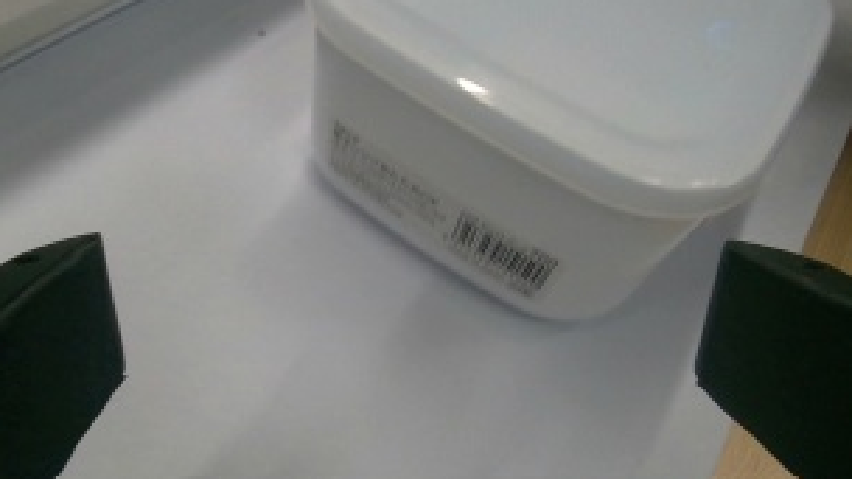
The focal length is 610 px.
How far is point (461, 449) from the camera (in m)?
0.147
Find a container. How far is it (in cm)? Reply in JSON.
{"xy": [573, 93], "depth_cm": 13.2}
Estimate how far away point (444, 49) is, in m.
0.132
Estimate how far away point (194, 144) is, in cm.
19.1
